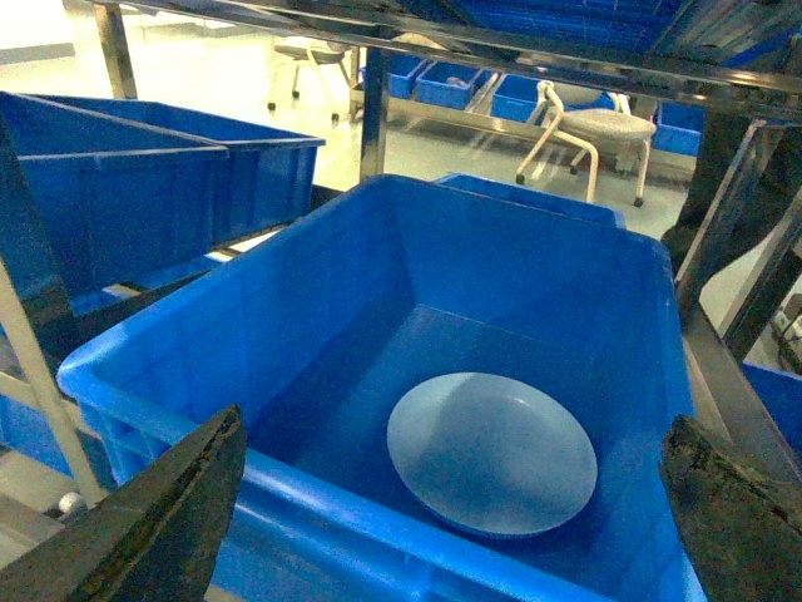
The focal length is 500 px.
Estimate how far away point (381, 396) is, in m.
0.514
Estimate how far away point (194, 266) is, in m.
0.770
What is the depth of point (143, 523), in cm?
6.9
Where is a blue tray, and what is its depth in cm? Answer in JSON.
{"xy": [326, 433], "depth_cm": 46.2}
